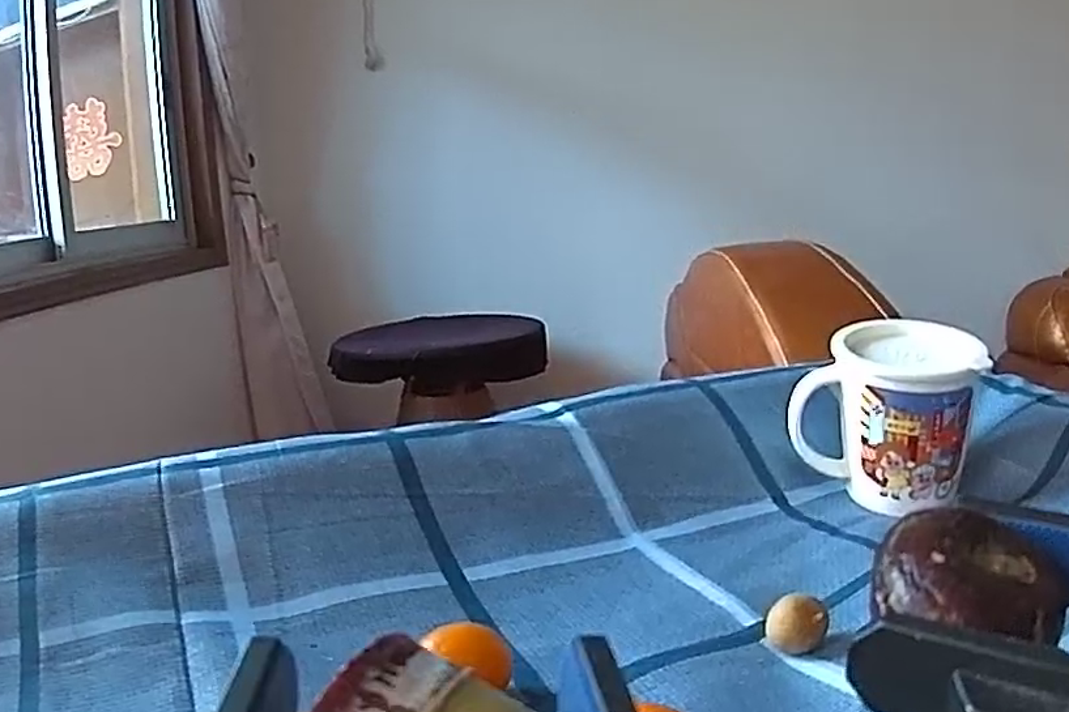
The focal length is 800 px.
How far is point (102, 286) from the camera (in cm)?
174.3
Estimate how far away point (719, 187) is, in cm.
225.5
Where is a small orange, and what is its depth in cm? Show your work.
Location: (473, 636)
Opposite edges: (436, 627), (511, 667)
Apparent size = sqrt((511 - 436)^2 + (667 - 627)^2) = 85 px
Actual size ≈ 3.2 cm
Depth = focal length * actual size / apparent size = 800 * 3.2 / 85 = 30.1 cm
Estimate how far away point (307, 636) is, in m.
0.344
